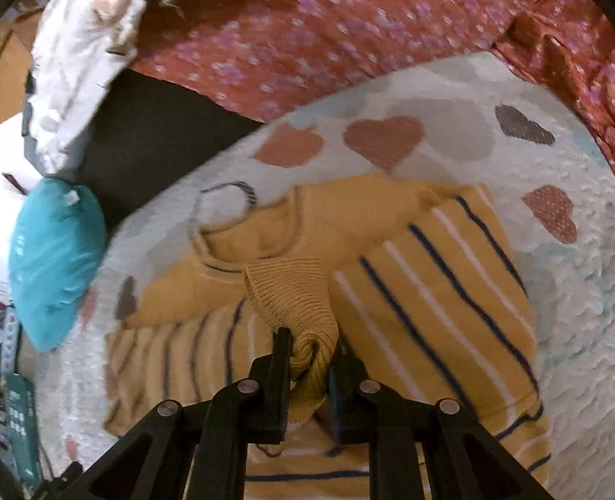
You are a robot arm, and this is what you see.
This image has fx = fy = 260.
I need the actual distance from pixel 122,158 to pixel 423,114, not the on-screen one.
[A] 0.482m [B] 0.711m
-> A
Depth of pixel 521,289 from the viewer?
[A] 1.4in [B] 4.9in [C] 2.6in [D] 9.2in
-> B
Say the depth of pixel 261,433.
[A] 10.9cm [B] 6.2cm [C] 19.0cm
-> B
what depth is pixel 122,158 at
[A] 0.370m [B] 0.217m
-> A
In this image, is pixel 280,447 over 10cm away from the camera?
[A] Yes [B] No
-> A
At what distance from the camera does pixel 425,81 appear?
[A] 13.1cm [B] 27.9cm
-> B
